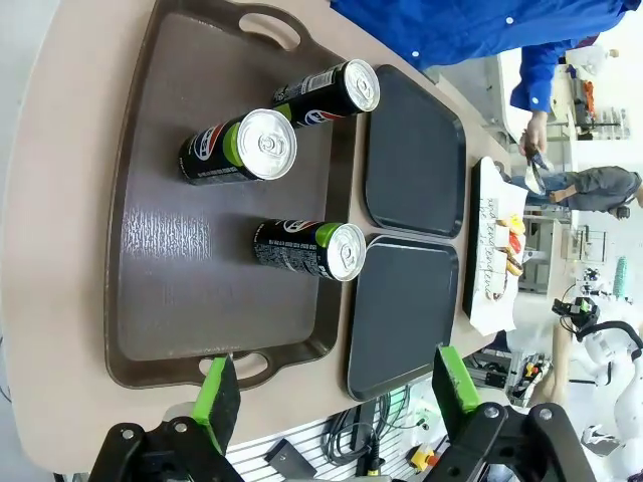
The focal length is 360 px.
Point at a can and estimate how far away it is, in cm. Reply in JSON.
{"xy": [327, 250], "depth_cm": 30.3}
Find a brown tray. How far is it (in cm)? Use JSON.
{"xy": [188, 295], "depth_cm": 33.8}
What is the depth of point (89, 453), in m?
0.262
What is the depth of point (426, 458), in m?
1.009
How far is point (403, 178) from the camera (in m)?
0.581
